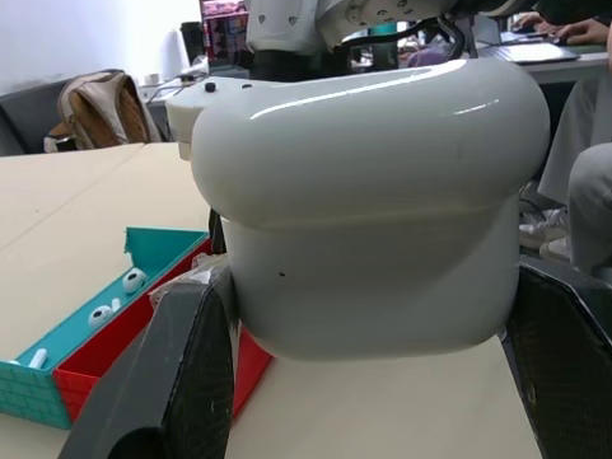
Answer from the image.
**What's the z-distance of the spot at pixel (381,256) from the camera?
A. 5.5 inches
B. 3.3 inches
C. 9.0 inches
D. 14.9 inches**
B

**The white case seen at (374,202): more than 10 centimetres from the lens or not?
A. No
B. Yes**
A

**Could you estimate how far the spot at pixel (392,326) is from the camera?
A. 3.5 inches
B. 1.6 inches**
A

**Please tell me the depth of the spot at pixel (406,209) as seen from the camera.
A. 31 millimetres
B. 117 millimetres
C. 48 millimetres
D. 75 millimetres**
D

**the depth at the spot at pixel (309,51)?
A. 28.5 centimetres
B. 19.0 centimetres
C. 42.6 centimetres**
A

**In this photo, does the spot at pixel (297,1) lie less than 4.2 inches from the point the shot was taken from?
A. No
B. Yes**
A

